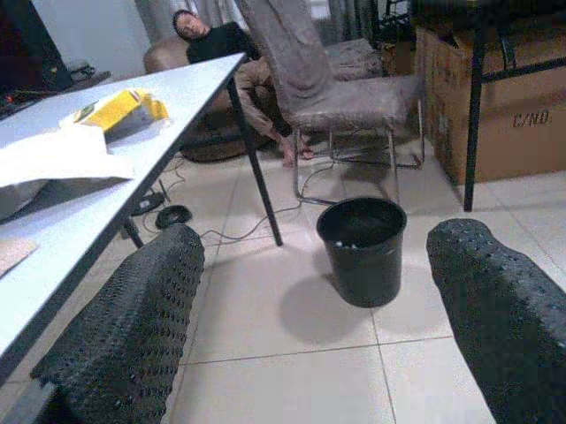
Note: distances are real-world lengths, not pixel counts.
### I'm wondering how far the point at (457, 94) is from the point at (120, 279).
141.1 cm

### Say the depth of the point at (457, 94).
125.9 cm

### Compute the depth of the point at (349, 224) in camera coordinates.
113.0 cm

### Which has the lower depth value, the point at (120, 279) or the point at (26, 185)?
The point at (120, 279)

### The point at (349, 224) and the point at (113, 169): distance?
79.7 cm

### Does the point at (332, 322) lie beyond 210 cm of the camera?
No

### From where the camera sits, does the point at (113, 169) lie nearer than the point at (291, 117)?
Yes

